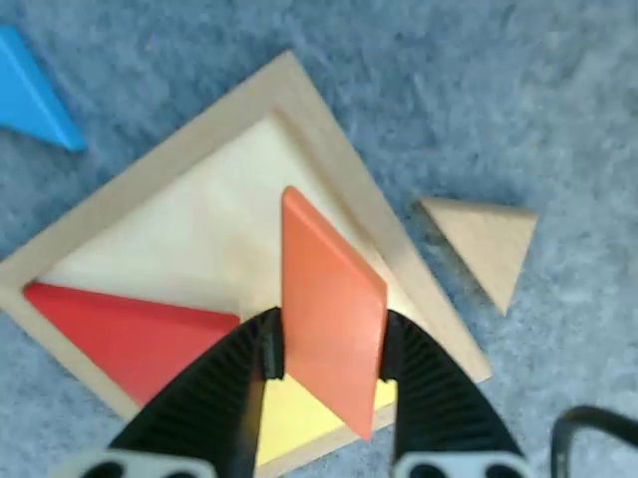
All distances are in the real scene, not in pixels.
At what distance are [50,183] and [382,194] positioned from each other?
10.0cm

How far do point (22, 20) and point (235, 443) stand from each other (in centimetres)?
12.2

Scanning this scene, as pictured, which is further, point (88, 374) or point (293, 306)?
point (88, 374)

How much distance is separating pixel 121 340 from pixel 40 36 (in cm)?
9.2

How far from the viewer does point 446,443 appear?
0.261ft

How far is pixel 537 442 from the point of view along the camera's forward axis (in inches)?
6.78

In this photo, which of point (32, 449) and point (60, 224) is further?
point (32, 449)

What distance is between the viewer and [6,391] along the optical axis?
0.551 feet

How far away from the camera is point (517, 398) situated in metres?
0.165

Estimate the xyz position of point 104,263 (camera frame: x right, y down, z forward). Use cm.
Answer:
(-7.2, 0.8, 14.4)

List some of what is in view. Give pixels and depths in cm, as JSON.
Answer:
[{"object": "yellow triangle", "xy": [299, 422], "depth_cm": 16.0}, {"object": "orange parallelogram", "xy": [330, 309], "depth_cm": 11.0}, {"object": "plain wooden triangle", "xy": [483, 245], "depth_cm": 13.3}]

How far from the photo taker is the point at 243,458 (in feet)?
0.271

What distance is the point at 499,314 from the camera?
15.2cm

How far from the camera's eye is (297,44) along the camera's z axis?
12.0 centimetres

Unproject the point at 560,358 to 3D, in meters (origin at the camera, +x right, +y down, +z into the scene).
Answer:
(0.081, 0.042, 0.158)

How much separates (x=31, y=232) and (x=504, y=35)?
152 mm

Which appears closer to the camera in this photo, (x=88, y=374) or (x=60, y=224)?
(x=60, y=224)

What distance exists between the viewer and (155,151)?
124 millimetres
